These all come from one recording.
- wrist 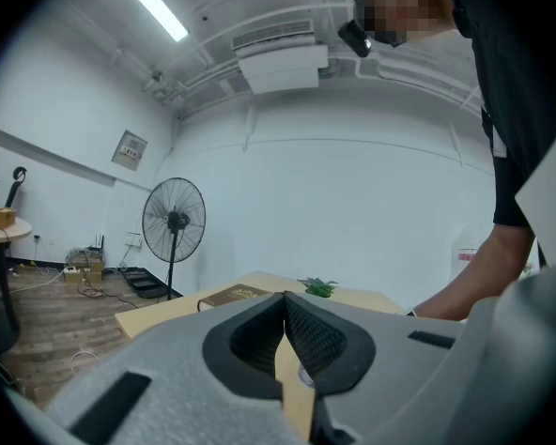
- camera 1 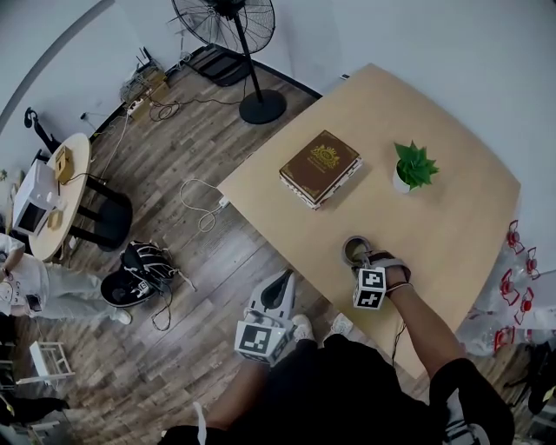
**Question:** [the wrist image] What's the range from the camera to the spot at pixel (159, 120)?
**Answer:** 1.75 metres

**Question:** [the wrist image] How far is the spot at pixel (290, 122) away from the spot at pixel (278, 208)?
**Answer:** 1.05 metres

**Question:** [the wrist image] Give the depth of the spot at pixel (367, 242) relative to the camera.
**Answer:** 1.07 metres

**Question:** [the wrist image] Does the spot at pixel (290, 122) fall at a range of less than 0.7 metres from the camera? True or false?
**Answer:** false

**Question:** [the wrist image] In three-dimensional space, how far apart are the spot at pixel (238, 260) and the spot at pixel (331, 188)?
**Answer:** 1.13 metres

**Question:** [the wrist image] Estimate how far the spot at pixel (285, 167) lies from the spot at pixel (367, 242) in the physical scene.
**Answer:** 1.04 metres

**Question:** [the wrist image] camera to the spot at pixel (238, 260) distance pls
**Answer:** 1.37 metres

